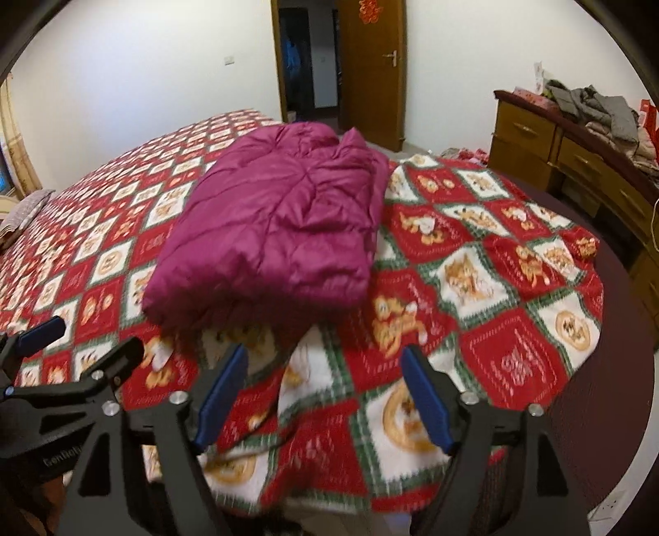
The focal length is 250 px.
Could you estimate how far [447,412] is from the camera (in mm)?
67

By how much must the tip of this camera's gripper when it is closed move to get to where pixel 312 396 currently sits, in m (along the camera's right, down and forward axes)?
(-0.007, 0.040, 0.026)

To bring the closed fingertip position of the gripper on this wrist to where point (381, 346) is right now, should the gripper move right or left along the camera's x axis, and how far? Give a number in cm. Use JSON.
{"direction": "right", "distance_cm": 4.1}

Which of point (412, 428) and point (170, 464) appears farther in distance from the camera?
point (412, 428)

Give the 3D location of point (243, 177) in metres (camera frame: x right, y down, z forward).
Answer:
(-0.077, -0.102, 0.227)

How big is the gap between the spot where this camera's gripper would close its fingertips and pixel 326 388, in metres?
0.039

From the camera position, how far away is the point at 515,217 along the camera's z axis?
0.286 metres

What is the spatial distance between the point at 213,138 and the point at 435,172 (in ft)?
2.361

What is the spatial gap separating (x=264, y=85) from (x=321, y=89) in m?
2.141

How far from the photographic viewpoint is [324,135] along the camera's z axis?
0.926 ft

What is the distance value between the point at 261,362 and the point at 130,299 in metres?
0.187

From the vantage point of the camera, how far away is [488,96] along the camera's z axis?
1016 millimetres

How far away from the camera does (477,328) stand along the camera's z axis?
17.7cm

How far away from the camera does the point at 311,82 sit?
3.150 metres

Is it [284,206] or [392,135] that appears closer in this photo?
[284,206]

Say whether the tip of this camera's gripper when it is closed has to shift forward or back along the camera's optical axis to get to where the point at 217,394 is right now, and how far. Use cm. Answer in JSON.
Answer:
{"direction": "back", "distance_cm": 5.1}

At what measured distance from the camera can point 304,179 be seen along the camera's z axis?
0.211m

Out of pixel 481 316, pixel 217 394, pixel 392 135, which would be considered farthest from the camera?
pixel 392 135

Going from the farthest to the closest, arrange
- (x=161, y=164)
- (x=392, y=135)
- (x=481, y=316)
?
(x=392, y=135)
(x=161, y=164)
(x=481, y=316)

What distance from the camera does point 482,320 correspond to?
0.182 meters

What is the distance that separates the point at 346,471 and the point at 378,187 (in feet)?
0.774

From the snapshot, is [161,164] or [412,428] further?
[161,164]

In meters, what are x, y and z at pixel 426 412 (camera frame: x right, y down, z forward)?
(0.039, 0.049, 0.079)

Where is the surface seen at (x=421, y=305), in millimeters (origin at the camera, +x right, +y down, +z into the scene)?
(80, 19, 192)

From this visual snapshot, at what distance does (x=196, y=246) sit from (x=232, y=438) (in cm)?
16.0

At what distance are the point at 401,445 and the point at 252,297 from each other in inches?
5.21

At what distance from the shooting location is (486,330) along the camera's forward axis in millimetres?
174
